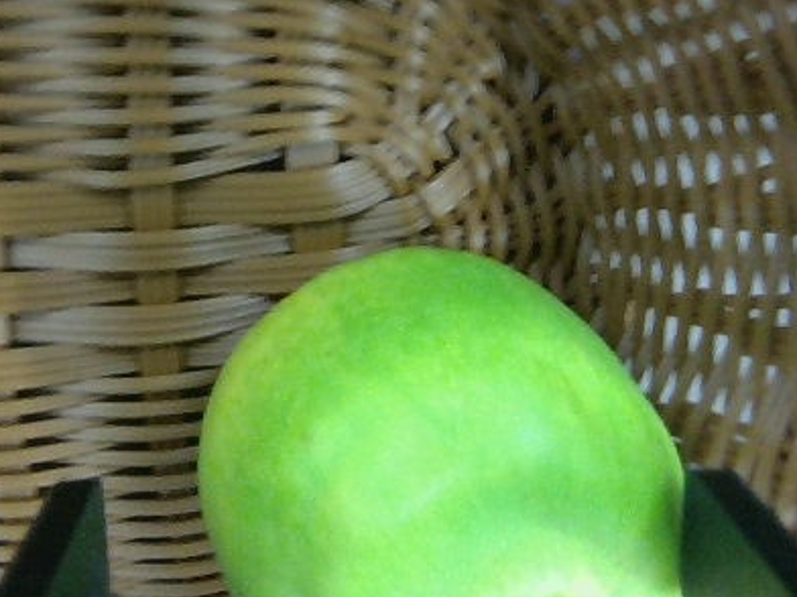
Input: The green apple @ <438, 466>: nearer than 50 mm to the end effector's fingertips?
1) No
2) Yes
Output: 2
